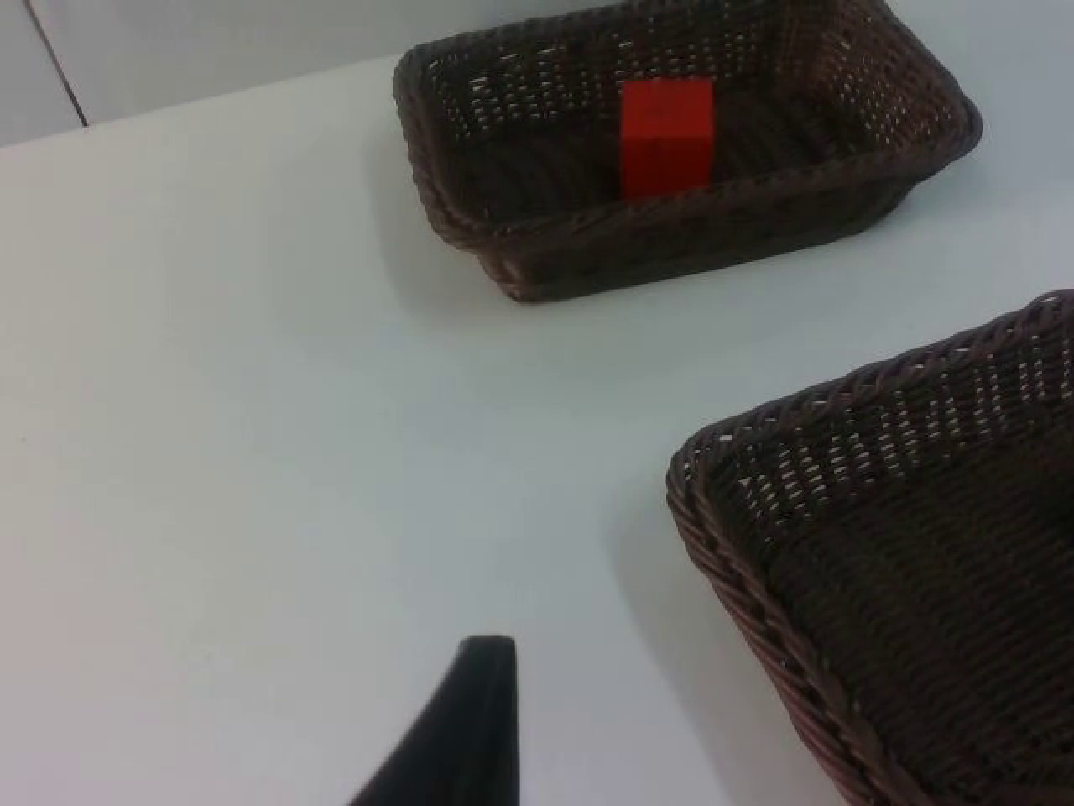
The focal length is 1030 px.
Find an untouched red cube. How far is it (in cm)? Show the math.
Position in the image: (668, 113)
Edge pixels: (621, 139), (714, 139)
Size in the image = 714 - 621 = 93 px
Physical size ~ 4.8 cm
Depth = focal length * physical size / size in the image = 1030 * 4.8 / 93 = 53.2 cm
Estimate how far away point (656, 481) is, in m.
0.485
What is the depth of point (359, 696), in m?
0.425
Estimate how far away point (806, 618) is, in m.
0.421
